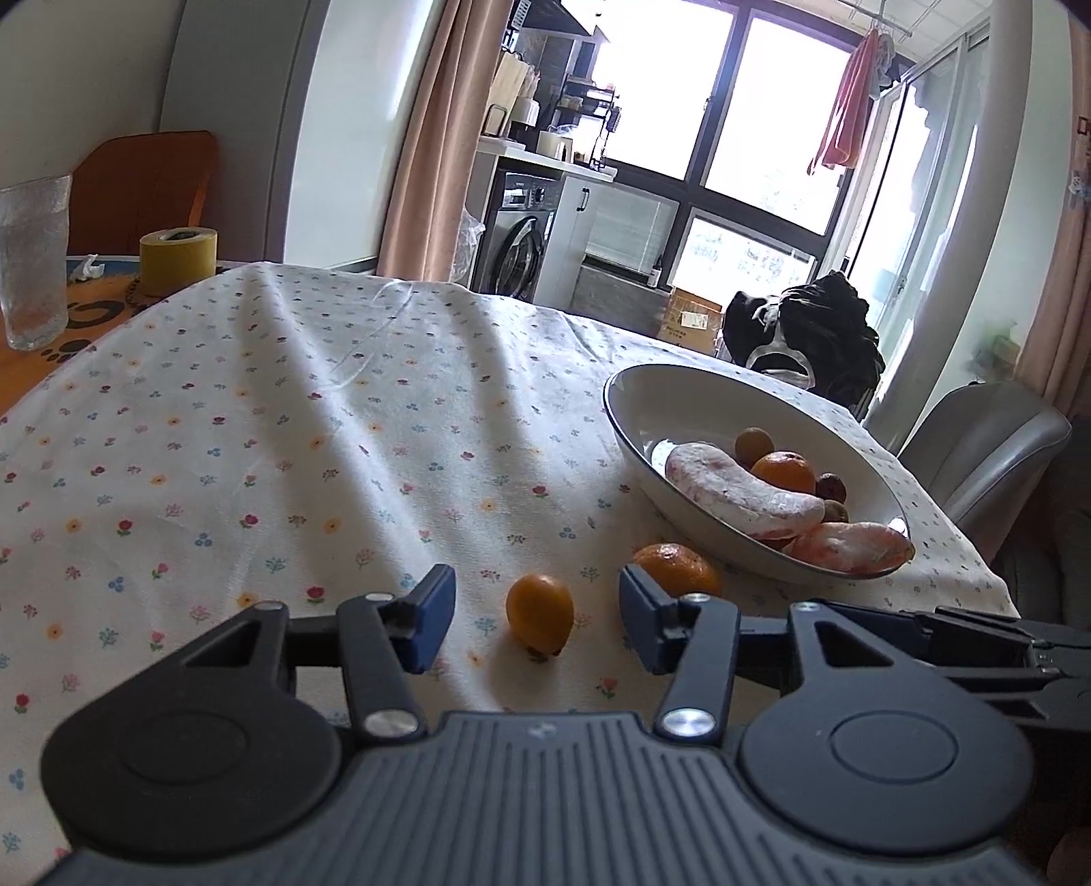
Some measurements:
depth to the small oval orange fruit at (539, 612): 165 millimeters.
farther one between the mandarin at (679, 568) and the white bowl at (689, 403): The white bowl.
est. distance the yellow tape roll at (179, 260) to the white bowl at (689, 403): 441 millimeters.
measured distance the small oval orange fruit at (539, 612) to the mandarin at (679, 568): 54 millimeters.
